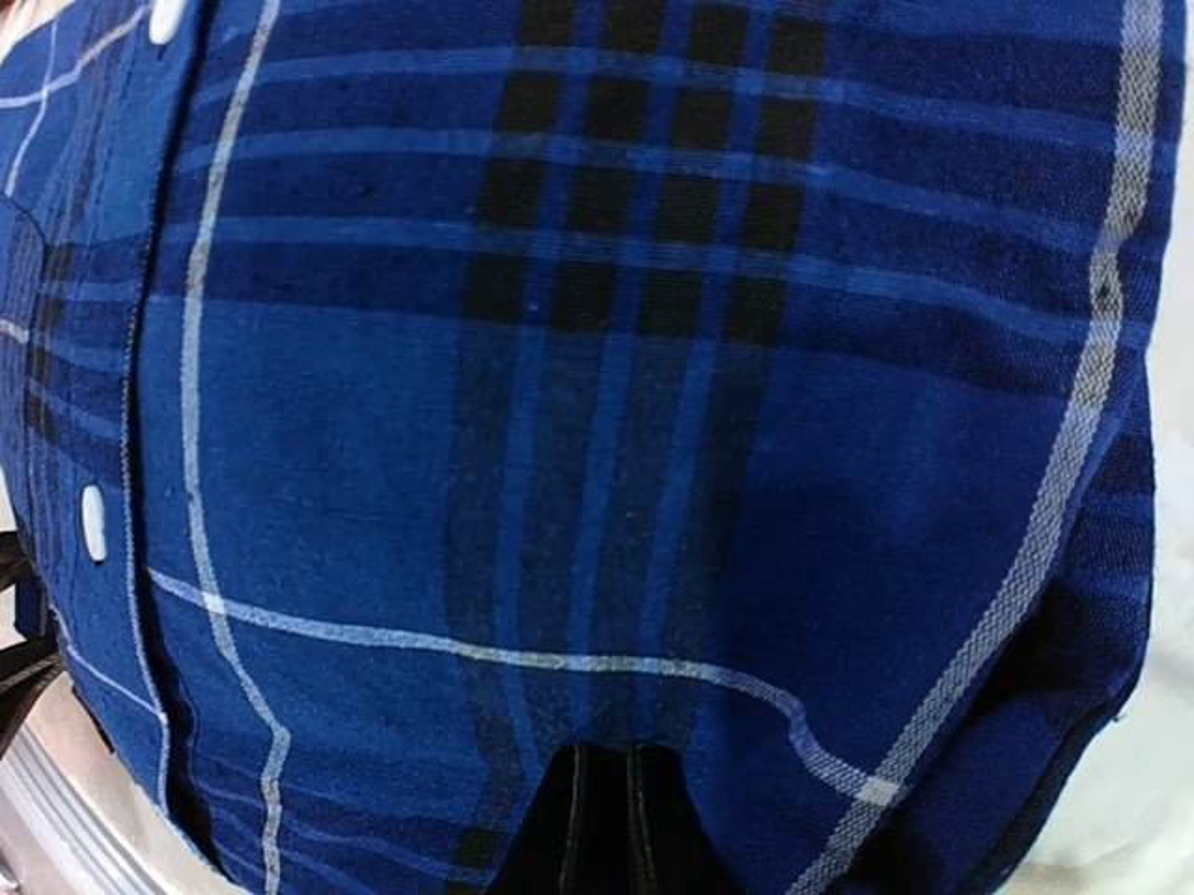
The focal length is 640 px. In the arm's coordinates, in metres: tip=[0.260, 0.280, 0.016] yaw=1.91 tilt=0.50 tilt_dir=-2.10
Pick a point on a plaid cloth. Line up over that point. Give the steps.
Plaid cloth: at (536, 373)
Spot straight below the gripper: (623, 749)
Error right in the image ~ -0.010 m
Error up in the image ~ 0.063 m
Image right, in the arm's axes = (cos(yaw), sin(yaw)) = (cos(1.91), sin(1.91)) = (-0.333, 0.943)
Image up, in the arm's axes = (-sin(yaw), cos(yaw)) = (-0.943, -0.333)
Move = error right * image right + error up * image up = -0.010 * (-0.333, 0.943) + 0.063 * (-0.943, -0.333) = (-0.056, -0.030) m
Goal = tip + move = (0.260, 0.280) + (-0.056, -0.030) = (0.204, 0.250) m
Length of the move = sqrt((-0.056)**2 + (-0.030)**2) = 0.064 m
Lined up before moving (within 0.02 m)? 0.064 >= 0.02, so no
